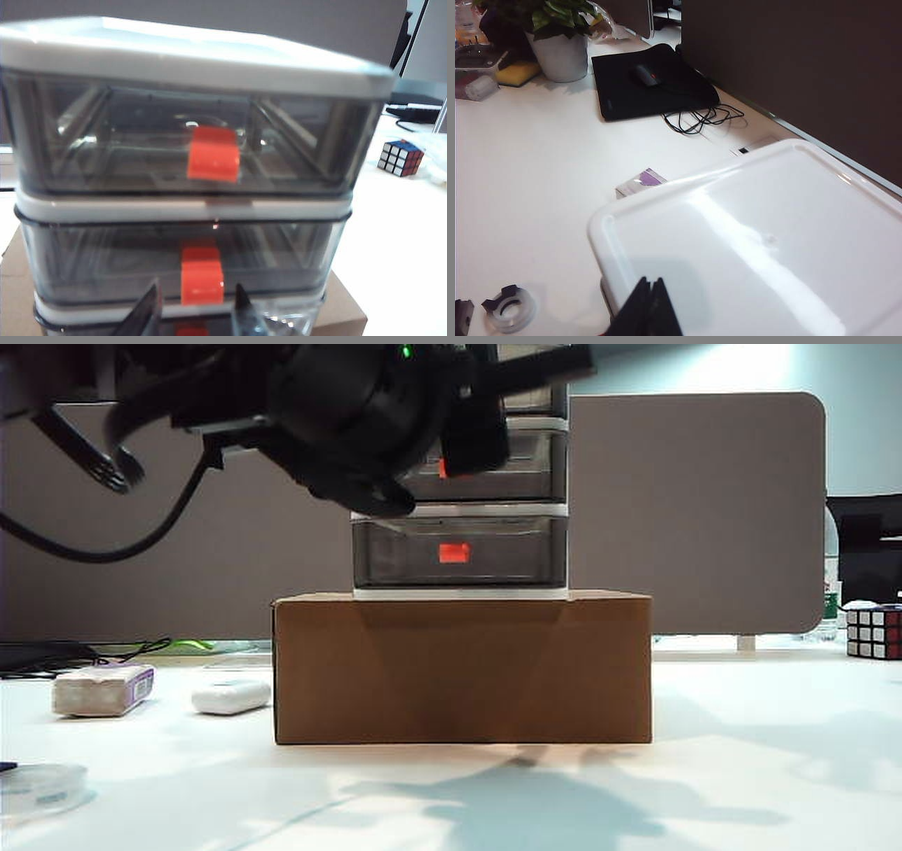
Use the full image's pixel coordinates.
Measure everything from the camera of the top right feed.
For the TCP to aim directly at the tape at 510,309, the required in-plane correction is 20.6 cm to the left and 27.2 cm down.
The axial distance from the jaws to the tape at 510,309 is 17.5 cm.
